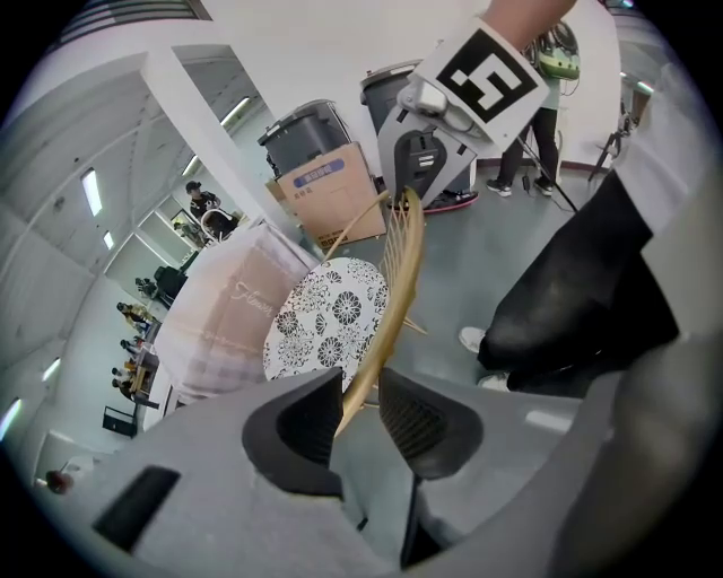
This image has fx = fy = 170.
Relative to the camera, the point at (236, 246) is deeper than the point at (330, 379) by 0.476 metres.
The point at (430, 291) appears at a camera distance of 0.883 metres.
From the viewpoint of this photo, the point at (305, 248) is 1.623 metres away.
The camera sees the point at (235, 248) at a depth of 0.555 metres.
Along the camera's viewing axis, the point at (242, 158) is 1.040 metres out.
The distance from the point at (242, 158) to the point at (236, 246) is 1.136 metres.
